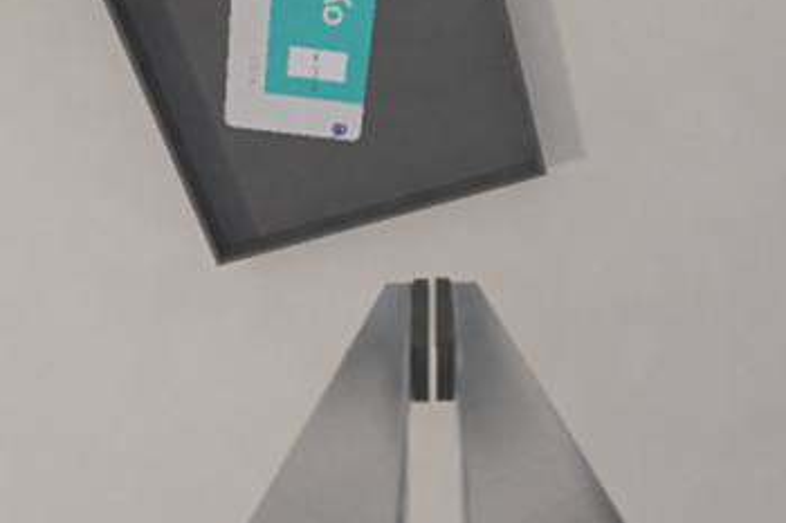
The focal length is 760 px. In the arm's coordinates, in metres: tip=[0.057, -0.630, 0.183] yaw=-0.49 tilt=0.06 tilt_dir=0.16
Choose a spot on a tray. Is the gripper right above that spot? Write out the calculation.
Tray: at (423, 16)
Going straight down, the gripper lands at: (403, 40)
Offset right in the picture ≈ 0.009 m
Offset up in the picture ≈ 0.009 m
Picture right, in the arm's axes = (cos(yaw), sin(yaw)) = (cos(-0.49), sin(-0.49)) = (0.882, -0.471)
Picture up, in the arm's axes = (-sin(yaw), cos(yaw)) = (0.471, 0.882)
Move = offset right × picture right + offset up × picture up = 0.009 × (0.882, -0.471) + 0.009 × (0.471, 0.882) = (0.012, 0.004) m
Target = tip + move = (0.057, -0.630) + (0.012, 0.004) = (0.069, -0.626) m
Distance to move = √(0.012² + 0.004²) = 0.013 m
Lined up (within 0.02 m)? 0.013 < 0.02, so yes
